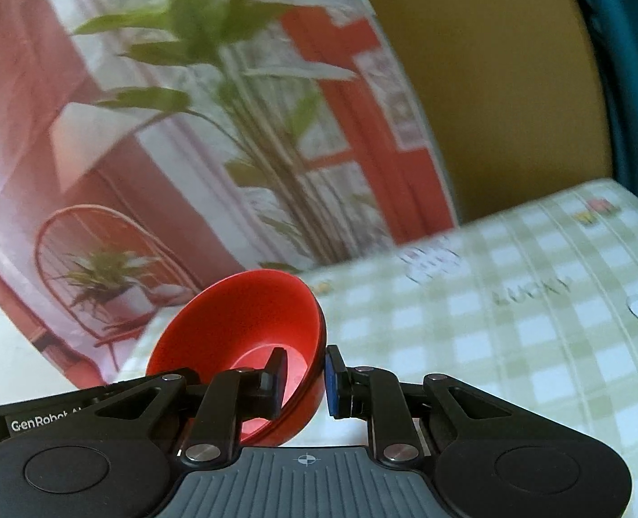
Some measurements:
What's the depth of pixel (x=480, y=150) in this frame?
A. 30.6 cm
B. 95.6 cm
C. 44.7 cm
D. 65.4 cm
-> C
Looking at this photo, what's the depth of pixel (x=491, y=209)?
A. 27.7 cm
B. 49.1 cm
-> B
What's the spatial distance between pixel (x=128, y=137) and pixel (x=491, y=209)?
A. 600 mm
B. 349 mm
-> A
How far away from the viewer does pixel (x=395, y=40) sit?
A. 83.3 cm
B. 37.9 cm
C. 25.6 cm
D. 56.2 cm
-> B
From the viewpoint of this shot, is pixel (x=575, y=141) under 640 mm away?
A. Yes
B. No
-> A
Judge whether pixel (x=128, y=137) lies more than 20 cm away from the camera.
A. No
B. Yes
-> B
